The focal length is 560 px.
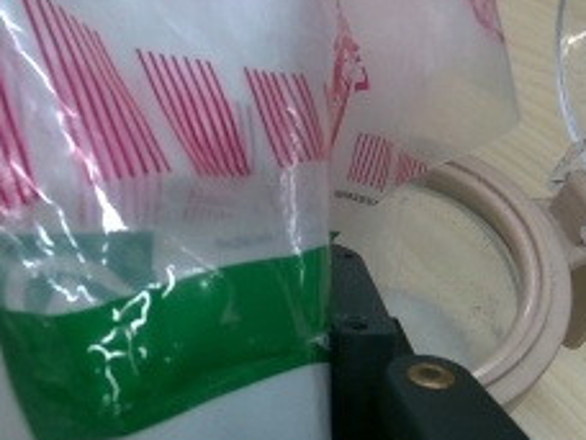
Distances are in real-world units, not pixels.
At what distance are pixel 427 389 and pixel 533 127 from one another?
248 mm

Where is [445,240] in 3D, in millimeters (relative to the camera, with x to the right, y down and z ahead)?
(41, 6, 153)

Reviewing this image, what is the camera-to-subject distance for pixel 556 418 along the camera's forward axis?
196 millimetres

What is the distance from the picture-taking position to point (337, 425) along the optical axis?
0.251 ft

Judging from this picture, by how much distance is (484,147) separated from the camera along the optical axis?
0.28 metres

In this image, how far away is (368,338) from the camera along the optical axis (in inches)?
2.99

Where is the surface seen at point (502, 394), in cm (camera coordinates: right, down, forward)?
(4.1, 3.5, 11.1)

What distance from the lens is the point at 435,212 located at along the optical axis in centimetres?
15.4

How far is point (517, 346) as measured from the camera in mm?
117

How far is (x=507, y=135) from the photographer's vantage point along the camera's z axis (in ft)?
0.92

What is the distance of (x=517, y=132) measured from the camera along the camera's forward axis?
0.927 feet

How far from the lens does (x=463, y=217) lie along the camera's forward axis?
0.487 ft

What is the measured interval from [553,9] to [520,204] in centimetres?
25.8

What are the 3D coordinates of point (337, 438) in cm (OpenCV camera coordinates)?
(0.6, 3.0, 7.7)
